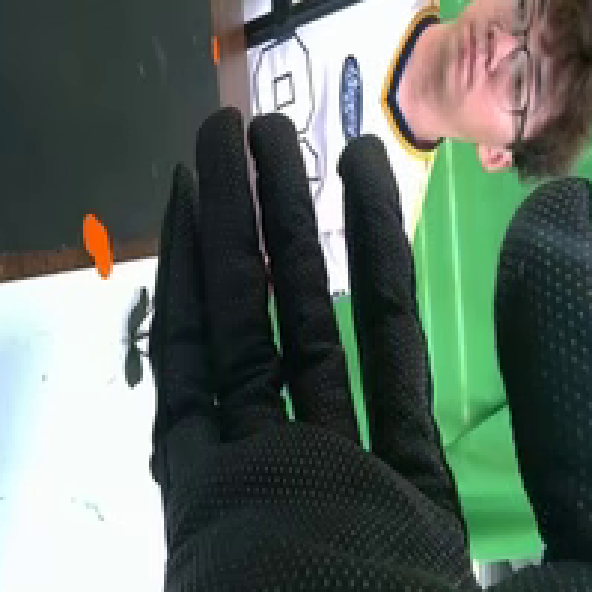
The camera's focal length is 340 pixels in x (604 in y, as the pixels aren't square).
(1) Quick check: how far is the spot at x=108, y=412 from the spot at x=1, y=197?
(A) 14.5cm
(B) 7.6cm
Solution: B
(2) Is the camera closer to the spot at x=108, y=412 than to the spot at x=1, y=197?
(A) Yes
(B) No
Solution: B
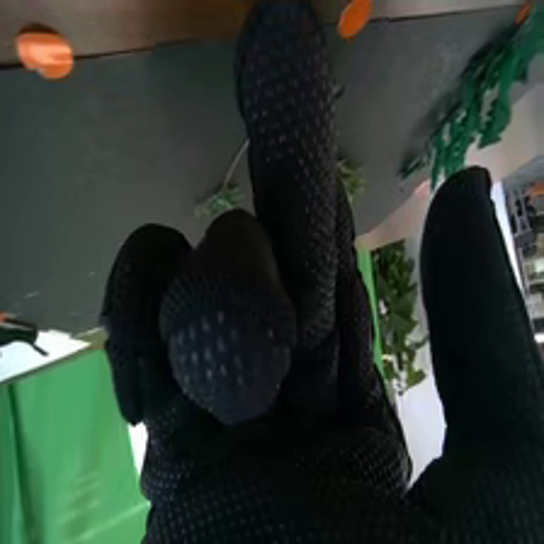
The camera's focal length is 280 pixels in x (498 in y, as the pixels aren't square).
(3) Quick check: how far is the spot at x=219, y=151 from the spot at x=127, y=47?
(A) 4.3cm
(B) 6.3cm
Solution: B
(4) Is the camera closer to the spot at x=100, y=224 than to the spot at x=15, y=224?
(A) Yes
(B) No
Solution: B
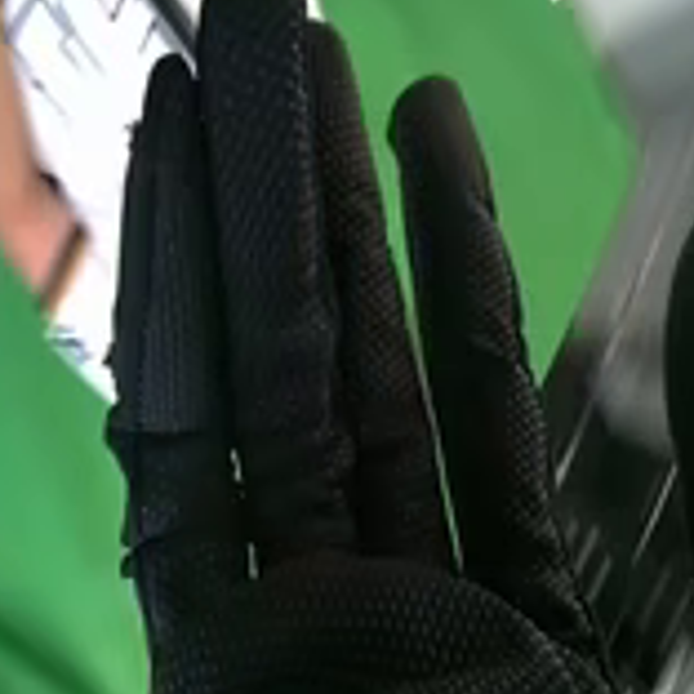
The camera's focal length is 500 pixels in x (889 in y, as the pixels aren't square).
(5) Quick check: how far is the spot at x=598, y=300 from the spot at x=82, y=433?
(A) 194.5cm
(B) 138.6cm
(C) 98.8cm
(D) 272.8cm
Solution: A
(6) Is the camera closer to the spot at x=68, y=562 than to the spot at x=567, y=149?
(A) No
(B) Yes
Solution: B
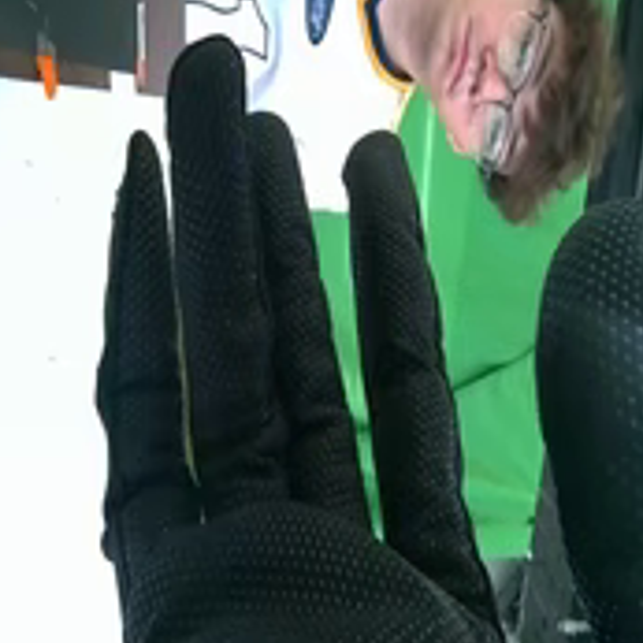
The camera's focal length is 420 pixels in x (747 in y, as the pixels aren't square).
(7) Quick check: how far is the spot at x=20, y=124 from the spot at x=518, y=254?
(A) 87.8cm
(B) 29.3cm
(C) 50.7cm
(D) 152.0cm
Solution: D
(8) Is the camera closer to the spot at x=9, y=35 than to the spot at x=65, y=224?
(A) Yes
(B) No
Solution: A
